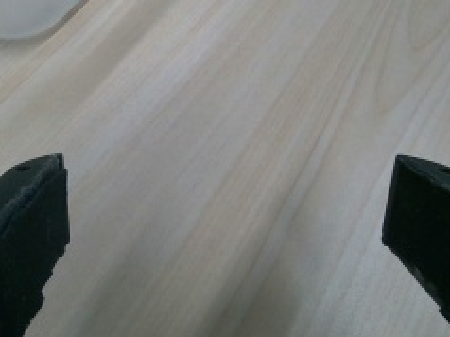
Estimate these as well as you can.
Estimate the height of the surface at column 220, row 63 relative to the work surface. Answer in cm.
0.0 cm.
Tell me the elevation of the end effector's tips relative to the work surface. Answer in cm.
2.7 cm.
